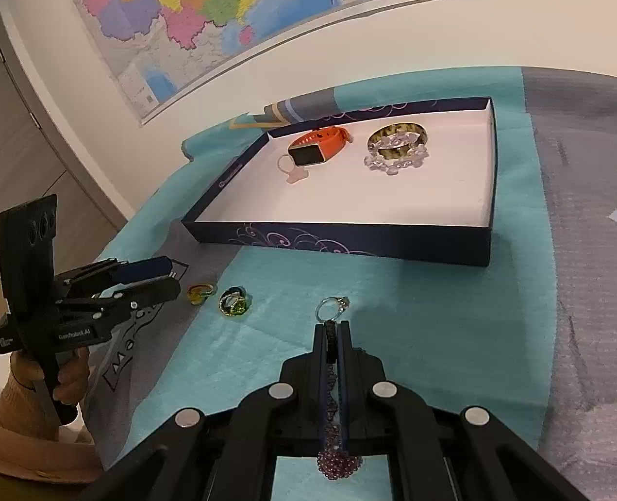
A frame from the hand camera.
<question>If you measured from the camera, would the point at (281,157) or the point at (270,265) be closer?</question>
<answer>The point at (270,265).</answer>
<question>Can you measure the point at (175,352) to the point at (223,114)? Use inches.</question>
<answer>About 19 inches.</answer>
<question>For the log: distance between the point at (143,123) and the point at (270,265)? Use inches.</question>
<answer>I get 30 inches.</answer>
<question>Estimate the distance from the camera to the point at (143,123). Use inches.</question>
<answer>The point at (143,123) sits about 28 inches away.</answer>
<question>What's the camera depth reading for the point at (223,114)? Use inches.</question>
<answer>21 inches or so.</answer>
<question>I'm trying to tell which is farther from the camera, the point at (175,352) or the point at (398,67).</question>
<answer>The point at (398,67), it's more distant.</answer>
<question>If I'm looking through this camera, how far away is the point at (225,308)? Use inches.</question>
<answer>Roughly 9 inches.</answer>
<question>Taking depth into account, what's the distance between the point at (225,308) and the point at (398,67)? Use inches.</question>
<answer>My estimate is 14 inches.</answer>
